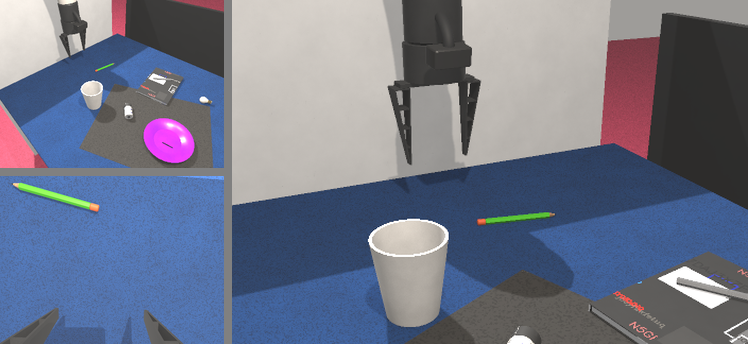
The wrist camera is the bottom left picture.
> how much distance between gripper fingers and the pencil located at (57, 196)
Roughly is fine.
about 14 cm
